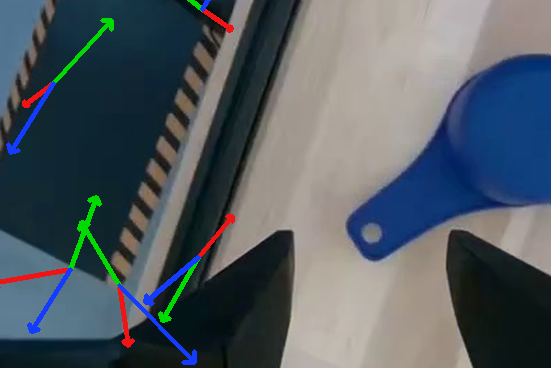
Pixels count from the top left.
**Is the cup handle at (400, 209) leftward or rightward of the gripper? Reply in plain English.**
Right, I think.

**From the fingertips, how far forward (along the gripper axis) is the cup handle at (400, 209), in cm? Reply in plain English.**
13.0 centimetres in the pointing direction.

